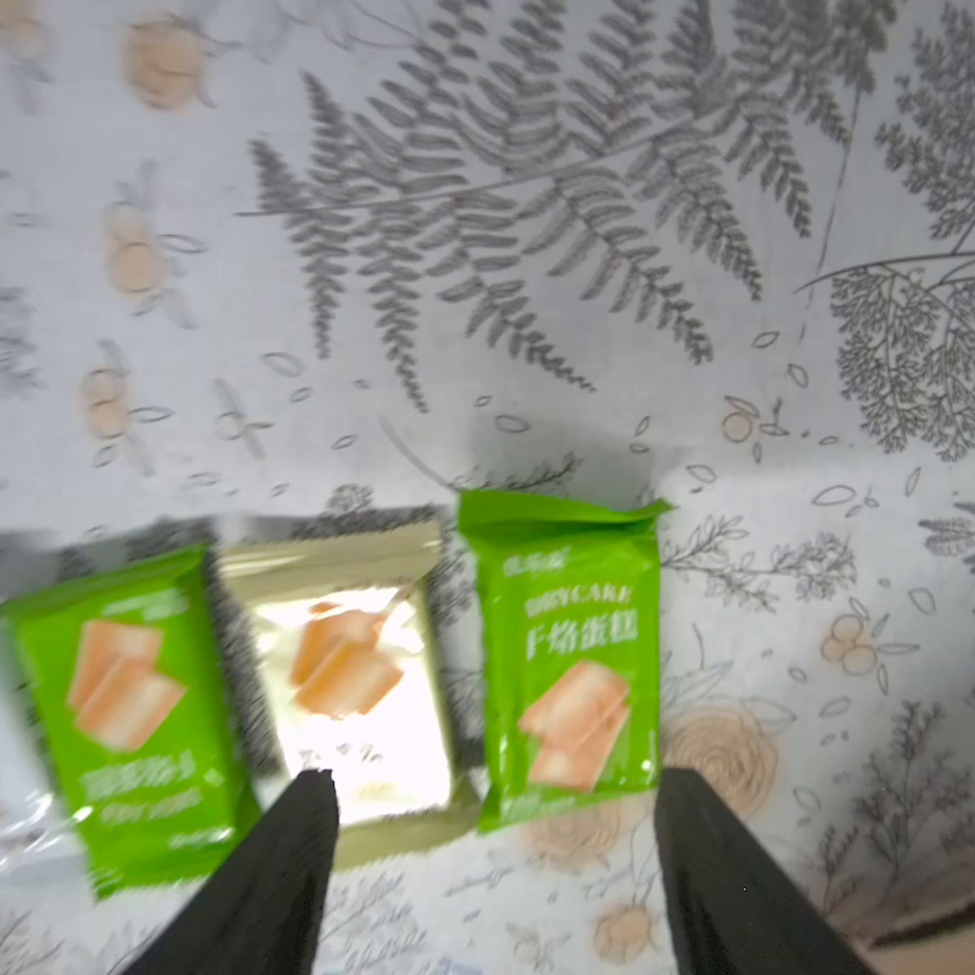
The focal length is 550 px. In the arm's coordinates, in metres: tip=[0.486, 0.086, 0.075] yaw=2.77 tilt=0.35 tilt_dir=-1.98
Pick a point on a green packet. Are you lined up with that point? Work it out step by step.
Green packet: pixel (570, 660)
Going straight down, the gripper lands at: (497, 692)
Offset right in the image ≈ 0.018 m
Offset up in the image ≈ 0.007 m
Image right, in the arm's axes = (cos(yaw), sin(yaw)) = (cos(2.77), sin(2.77)) = (-0.932, 0.363)
Image up, in the arm's axes = (-sin(yaw), cos(yaw)) = (-0.363, -0.932)
Move = offset right · image right + offset up · image up = 0.018 · (-0.932, 0.363) + 0.007 · (-0.363, -0.932) = (-0.019, 0.000) m
Goal = tip + move = (0.486, 0.086) + (-0.019, 0.000) = (0.467, 0.086) m
Distance to move = √((-0.019)² + 0.000²) = 0.019 m
Lined up (within 0.02 m)? 0.019 < 0.02, so yes
